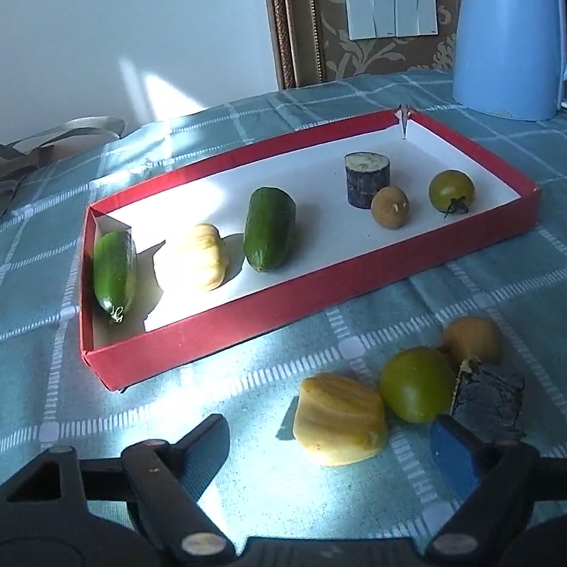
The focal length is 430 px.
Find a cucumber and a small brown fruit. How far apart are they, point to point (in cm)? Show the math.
Cucumber: at (272, 210), depth ≈ 27.3 cm
Small brown fruit: at (390, 202), depth ≈ 28.7 cm
Gap in the image plane ≈ 8.0 cm
Depth gap = 28.7 - 27.3 = 1.4 cm
Total distance = √(gap in the image plane² + depth gap²) = √(8.0² + 1.4²) = 8.1 cm
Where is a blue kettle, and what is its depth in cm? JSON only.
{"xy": [512, 67], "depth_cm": 42.8}
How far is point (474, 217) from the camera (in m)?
0.253
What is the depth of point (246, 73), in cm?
66.8
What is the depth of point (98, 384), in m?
0.226
